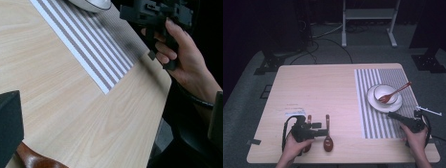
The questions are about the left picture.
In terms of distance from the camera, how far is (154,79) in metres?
0.454

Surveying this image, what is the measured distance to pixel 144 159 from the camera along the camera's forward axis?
0.267m

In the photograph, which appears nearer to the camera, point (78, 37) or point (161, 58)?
point (78, 37)

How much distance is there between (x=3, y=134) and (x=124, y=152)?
0.191 metres

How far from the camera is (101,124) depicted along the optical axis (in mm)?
242

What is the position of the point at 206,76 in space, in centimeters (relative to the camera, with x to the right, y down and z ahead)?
(17.8, -1.4, 40.2)

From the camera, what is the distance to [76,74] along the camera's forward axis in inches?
10.23

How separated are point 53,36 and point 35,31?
27mm

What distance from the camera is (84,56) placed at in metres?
0.298

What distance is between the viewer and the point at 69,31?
30.4 cm

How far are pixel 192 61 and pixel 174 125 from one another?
5.29 inches

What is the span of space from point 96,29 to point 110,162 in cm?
24.6

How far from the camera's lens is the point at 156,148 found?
1.582 metres

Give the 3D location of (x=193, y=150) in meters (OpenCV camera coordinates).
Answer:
(0.162, 0.130, 0.418)

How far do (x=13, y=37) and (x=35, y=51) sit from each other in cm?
2.5

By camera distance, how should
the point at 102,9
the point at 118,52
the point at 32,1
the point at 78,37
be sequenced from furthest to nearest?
the point at 118,52 > the point at 102,9 > the point at 78,37 > the point at 32,1

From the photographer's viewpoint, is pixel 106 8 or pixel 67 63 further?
pixel 106 8

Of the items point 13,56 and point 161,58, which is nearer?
point 13,56

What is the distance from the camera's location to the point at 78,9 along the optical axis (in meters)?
0.367

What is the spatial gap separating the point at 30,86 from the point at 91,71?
10.8 cm

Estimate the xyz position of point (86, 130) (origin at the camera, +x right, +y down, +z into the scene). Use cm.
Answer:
(-2.6, 4.9, 21.8)

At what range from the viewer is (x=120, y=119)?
0.275 meters

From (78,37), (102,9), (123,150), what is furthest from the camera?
(102,9)
